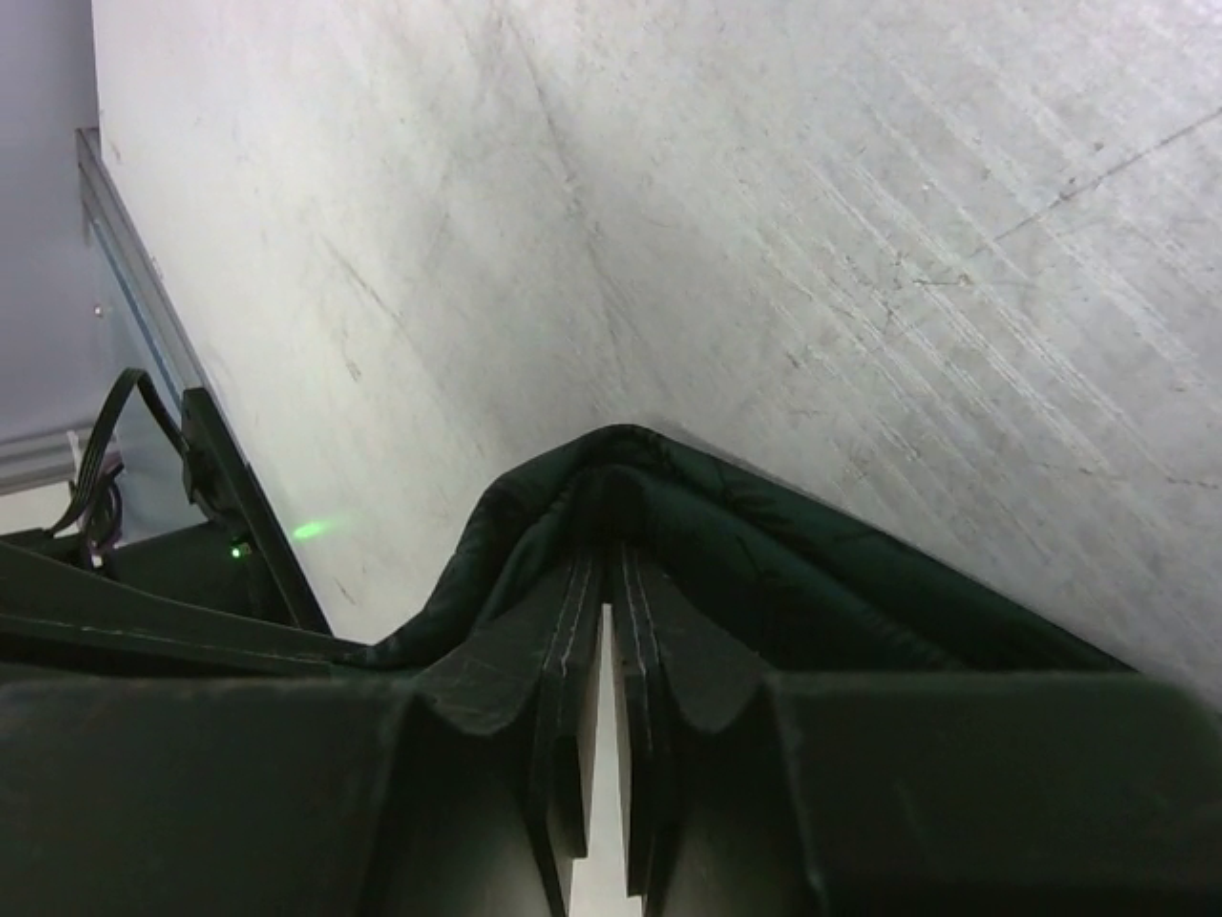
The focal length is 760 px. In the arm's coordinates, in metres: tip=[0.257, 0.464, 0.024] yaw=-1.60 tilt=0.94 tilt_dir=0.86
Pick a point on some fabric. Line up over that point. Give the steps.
Fabric: pixel (804, 581)
Where the gripper would land: (648, 527)
Offset right in the picture ~ 0.043 m
Offset up in the picture ~ 0.007 m (as if seen from straight overhead; perspective puts the point's pixel below the landing spot)
Picture right, in the arm's axes = (cos(yaw), sin(yaw)) = (cos(-1.60), sin(-1.60)) = (-0.029, -1.000)
Picture up, in the arm's axes = (-sin(yaw), cos(yaw)) = (1.000, -0.029)
Move = offset right * picture right + offset up * picture up = 0.043 * (-0.029, -1.000) + 0.007 * (1.000, -0.029) = (0.006, -0.043) m
Target = tip + move = (0.257, 0.464) + (0.006, -0.043) = (0.263, 0.421) m
Length of the move = sqrt(0.006**2 + (-0.043)**2) = 0.043 m
Lined up to begin with (within 0.02 m)? 0.043 >= 0.02, so no
